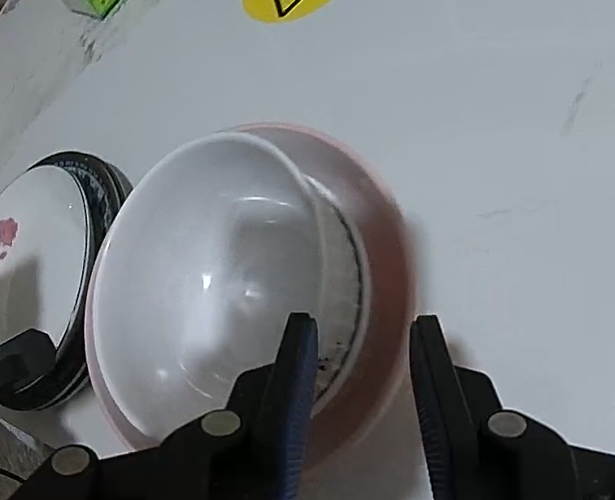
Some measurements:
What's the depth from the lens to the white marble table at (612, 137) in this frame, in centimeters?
About 22.1 centimeters.
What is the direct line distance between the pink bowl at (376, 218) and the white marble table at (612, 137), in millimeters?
Just about 152 millimeters.
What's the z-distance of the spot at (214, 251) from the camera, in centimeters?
21.4 centimeters.
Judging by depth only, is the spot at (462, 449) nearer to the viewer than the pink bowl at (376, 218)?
yep
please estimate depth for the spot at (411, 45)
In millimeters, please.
291 millimeters.
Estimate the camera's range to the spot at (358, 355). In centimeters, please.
About 15.7 centimeters.
